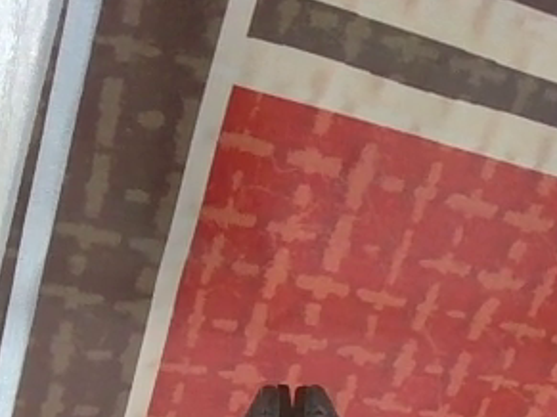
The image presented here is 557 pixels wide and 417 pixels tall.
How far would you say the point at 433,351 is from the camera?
0.183m

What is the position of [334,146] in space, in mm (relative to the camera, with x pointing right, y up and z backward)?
(11, 12, -161)

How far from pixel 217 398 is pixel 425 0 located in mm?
93

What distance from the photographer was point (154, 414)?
17.9cm

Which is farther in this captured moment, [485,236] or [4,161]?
[485,236]

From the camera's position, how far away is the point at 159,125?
0.506 feet

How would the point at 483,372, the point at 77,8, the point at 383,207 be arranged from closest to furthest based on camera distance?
the point at 77,8 → the point at 383,207 → the point at 483,372

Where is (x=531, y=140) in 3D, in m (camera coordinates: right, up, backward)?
(0.051, 0.013, -0.166)

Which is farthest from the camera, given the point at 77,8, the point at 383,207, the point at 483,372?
the point at 483,372

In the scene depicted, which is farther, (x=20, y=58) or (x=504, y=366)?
(x=504, y=366)

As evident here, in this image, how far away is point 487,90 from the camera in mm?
160

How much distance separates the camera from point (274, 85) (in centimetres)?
15.4

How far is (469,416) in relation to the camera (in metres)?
0.193

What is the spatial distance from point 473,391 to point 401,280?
1.47 inches

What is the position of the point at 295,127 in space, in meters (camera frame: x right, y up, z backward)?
(0.003, 0.015, -0.158)

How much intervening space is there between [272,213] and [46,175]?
43mm

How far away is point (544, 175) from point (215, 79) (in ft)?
0.230

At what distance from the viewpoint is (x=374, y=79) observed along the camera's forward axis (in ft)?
0.513

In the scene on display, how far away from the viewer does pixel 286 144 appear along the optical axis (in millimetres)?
159

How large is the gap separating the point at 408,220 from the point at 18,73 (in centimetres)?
7.9

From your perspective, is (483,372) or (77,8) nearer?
(77,8)

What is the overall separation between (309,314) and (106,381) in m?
0.045

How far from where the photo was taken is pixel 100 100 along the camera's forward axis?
0.151 metres
